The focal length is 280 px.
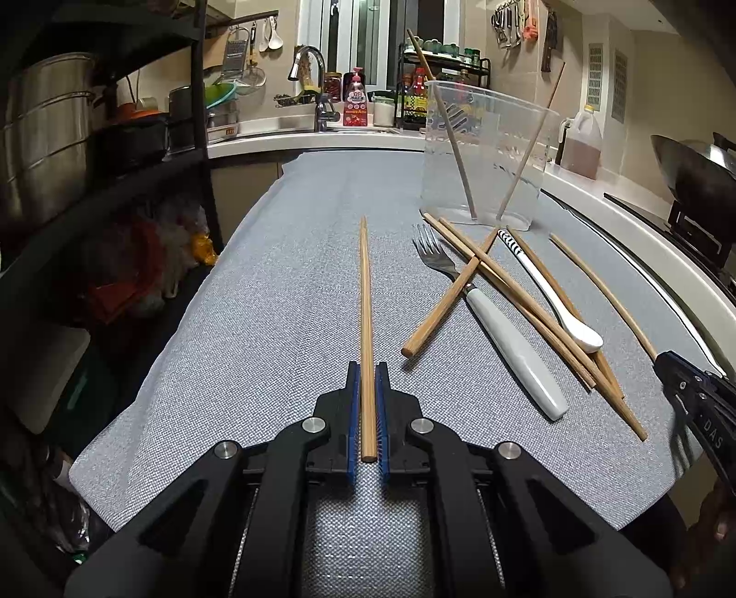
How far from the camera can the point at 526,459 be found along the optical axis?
0.185 ft

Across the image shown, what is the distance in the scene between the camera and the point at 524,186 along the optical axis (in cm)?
27.9

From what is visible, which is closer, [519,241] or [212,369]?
[212,369]

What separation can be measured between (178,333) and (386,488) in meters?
0.16

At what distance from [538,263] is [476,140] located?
0.464 feet

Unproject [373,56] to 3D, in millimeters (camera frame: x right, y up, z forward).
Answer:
(24, 1169, 994)

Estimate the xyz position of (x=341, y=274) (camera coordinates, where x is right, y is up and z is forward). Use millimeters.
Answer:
(-20, 18, 204)

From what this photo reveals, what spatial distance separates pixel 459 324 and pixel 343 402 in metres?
0.10

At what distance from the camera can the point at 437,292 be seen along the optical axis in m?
0.19

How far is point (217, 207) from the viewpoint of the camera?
2.500ft

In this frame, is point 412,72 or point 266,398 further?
point 412,72

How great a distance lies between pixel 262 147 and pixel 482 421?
80.4 centimetres

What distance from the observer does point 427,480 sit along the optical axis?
6.3 centimetres

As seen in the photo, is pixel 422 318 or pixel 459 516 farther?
pixel 422 318

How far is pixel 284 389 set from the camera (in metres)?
0.12

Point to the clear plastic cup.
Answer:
(487, 152)

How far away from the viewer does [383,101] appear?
3.345 feet

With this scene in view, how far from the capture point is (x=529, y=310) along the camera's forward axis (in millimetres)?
172

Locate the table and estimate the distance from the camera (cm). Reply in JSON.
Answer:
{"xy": [285, 299], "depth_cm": 17.8}
